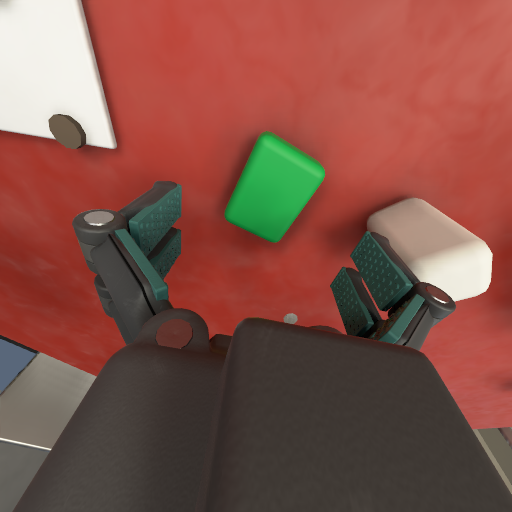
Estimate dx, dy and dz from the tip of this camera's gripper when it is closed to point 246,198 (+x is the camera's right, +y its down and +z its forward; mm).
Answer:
(-15, -39, 34)

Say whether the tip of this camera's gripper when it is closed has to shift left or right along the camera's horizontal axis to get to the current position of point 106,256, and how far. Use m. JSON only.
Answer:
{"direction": "left", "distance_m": 0.057}

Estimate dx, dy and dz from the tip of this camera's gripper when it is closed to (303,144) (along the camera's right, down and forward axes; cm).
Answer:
(3.2, -8.4, 3.4)

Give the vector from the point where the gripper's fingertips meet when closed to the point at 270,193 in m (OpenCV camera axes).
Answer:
(0.005, -0.042, 0.030)

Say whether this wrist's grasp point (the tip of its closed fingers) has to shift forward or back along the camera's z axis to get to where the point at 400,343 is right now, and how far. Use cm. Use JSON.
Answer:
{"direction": "back", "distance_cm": 7.0}

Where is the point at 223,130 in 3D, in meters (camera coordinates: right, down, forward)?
(-0.027, -0.103, 0.167)

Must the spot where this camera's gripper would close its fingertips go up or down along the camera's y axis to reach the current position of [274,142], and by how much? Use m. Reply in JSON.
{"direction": "up", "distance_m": 0.072}

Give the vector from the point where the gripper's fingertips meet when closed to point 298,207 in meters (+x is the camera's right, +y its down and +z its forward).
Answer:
(0.029, -0.032, 0.037)

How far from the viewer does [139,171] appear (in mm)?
191

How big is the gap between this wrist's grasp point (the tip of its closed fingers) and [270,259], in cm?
11.2

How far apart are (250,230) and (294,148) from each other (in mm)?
76

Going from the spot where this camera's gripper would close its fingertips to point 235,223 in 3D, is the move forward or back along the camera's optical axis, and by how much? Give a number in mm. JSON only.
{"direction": "forward", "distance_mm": 50}

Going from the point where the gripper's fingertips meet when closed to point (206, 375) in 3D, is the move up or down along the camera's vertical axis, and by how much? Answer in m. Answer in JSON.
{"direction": "down", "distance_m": 0.033}

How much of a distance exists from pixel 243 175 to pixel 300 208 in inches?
2.14

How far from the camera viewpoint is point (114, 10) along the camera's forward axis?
0.130 metres

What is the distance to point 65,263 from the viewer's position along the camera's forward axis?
0.272 m

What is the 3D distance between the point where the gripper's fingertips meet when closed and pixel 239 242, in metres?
0.102

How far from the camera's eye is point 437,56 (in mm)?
134

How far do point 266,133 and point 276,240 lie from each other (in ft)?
0.290

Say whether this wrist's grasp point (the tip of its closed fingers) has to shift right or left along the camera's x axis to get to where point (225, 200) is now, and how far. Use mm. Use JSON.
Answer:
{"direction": "left", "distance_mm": 38}
